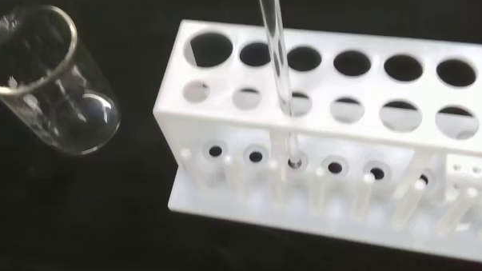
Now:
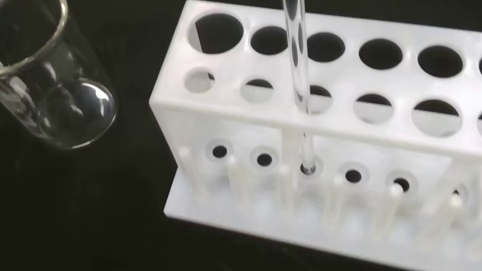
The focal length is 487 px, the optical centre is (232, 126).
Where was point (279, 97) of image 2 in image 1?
[266, 103]
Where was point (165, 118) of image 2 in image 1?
[168, 125]
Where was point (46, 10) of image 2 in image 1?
[55, 32]
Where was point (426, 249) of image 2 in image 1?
[399, 228]
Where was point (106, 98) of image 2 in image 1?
[109, 107]
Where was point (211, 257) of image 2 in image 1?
[212, 245]
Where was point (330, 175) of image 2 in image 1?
[314, 168]
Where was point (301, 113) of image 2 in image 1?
[286, 116]
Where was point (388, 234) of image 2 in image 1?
[367, 217]
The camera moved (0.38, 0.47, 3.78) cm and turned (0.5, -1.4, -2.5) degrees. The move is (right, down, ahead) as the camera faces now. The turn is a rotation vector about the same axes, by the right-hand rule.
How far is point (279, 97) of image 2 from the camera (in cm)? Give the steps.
Match in image 1: (266, 103)
Lens distortion: small
With the camera's turn undone = (266, 103) rotated by (-0.5, 1.4, 2.5) degrees = (279, 109)
Shift in y = 109 - 97 = 12 px
Pixels from centre = 109 - 126 = -17 px
Depth = (focal length * move down - pixels from centre * move ahead) / shift = (487 * 0.47 - (-17) * 3.78) / 12 = (228.89 - (-64.26)) / 12 = 293.15 / 12 = 24.4 cm
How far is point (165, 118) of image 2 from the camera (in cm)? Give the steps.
Match in image 1: (168, 125)
Lens distortion: small
With the camera's turn undone = (168, 125) rotated by (-0.5, 1.4, 2.5) degrees = (180, 127)
Shift in x = 180 - 165 = 15 px
Pixels from centre = 180 - 232 = -52 px
Depth = (focal length * move right - pixels from centre * move ahead) / shift = (487 * 0.38 - (-52) * 3.78) / 15 = (185.06 - (-196.56)) / 15 = 381.62 / 15 = 25.4 cm
